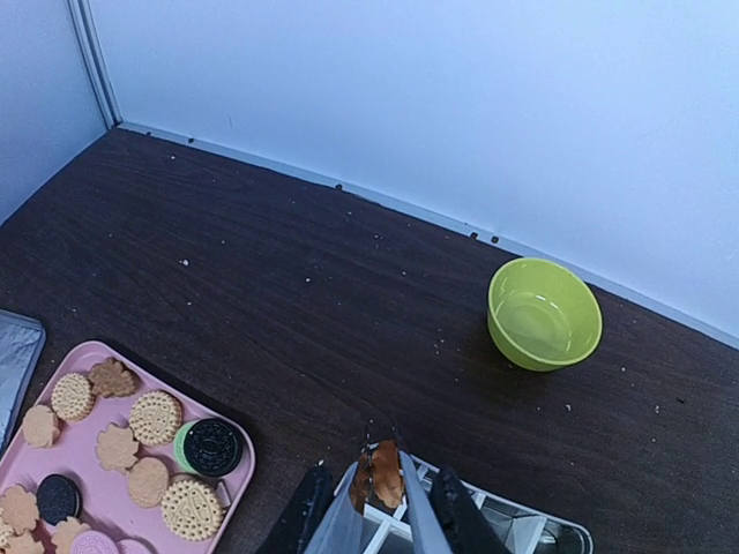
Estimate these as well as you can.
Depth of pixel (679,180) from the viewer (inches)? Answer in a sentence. Pixel (679,180) lies at roughly 12.0 inches from the camera.
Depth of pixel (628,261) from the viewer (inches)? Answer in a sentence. Pixel (628,261) lies at roughly 15.8 inches from the camera.
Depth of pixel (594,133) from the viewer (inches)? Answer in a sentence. Pixel (594,133) lies at roughly 12.7 inches from the camera.
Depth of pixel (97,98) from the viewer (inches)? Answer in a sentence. Pixel (97,98) lies at roughly 21.2 inches from the camera.
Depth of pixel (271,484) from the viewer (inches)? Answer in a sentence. Pixel (271,484) lies at roughly 10.4 inches from the camera.
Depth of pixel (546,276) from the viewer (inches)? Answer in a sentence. Pixel (546,276) lies at roughly 14.1 inches from the camera.
